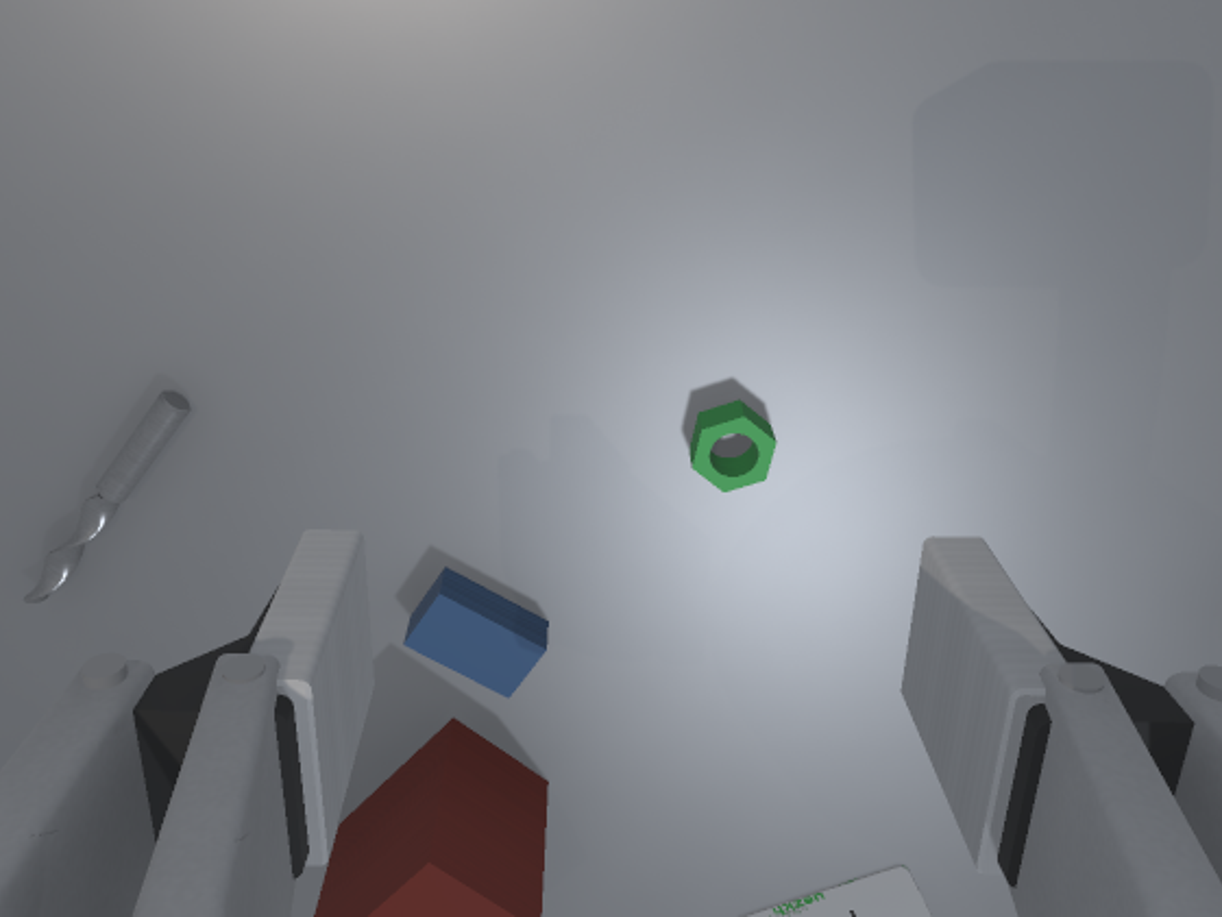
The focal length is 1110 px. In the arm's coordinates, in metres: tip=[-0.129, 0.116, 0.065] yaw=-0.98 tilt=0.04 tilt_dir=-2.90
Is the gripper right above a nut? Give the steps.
Nut: pixel (732, 467)
Spot straight below the gripper: (620, 294)
Offset right in the image ≈ 0.030 m
Offset up in the image ≈ -0.045 m
Image right, in the arm's axes = (cos(yaw), sin(yaw)) = (cos(-0.98), sin(-0.98)) = (0.557, -0.830)
Image up, in the arm's axes = (-sin(yaw), cos(yaw)) = (0.830, 0.557)
Move = offset right × image right + offset up × image up = 0.030 × (0.557, -0.830) + (-0.045) × (0.830, 0.557) = (-0.021, -0.050) m
Target = tip + move = (-0.129, 0.116) + (-0.021, -0.050) = (-0.150, 0.066) m
Distance to move = √((-0.021)² + (-0.050)²) = 0.054 m
Lined up (within 0.02 m)? 0.054 ≥ 0.02, so no
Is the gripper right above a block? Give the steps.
Block: pixel (478, 632)
Spot straight below the gripper: (620, 294)
Offset right in the image ≈ -0.036 m
Offset up in the image ≈ -0.094 m
Image right, in the arm's axes = (cos(yaw), sin(yaw)) = (cos(-0.98), sin(-0.98)) = (0.557, -0.830)
Image up, in the arm's axes = (-sin(yaw), cos(yaw)) = (0.830, 0.557)
Move = offset right × image right + offset up × image up = -0.036 × (0.557, -0.830) + (-0.094) × (0.830, 0.557) = (-0.098, -0.022) m
Target = tip + move = (-0.129, 0.116) + (-0.098, -0.022) = (-0.227, 0.094) m
Distance to move = √((-0.098)² + (-0.022)²) = 0.100 m
Lined up (within 0.02 m)? 0.100 ≥ 0.02, so no
